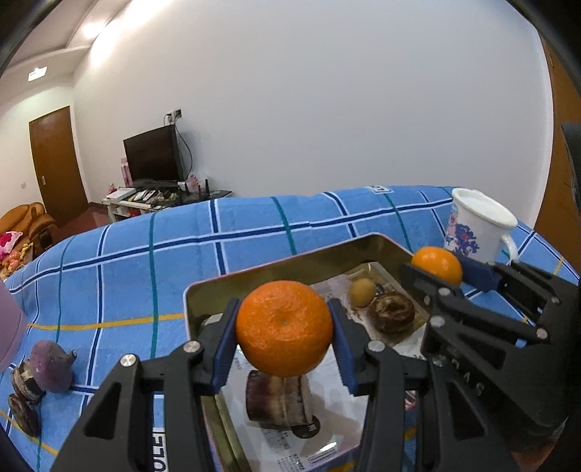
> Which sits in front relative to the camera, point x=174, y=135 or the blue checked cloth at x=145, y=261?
blue checked cloth at x=145, y=261
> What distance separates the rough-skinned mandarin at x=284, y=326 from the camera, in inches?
3.4
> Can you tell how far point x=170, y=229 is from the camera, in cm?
22.8
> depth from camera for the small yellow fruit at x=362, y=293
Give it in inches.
7.5
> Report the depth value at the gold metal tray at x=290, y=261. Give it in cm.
19.2
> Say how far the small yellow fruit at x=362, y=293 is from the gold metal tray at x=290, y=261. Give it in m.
0.071
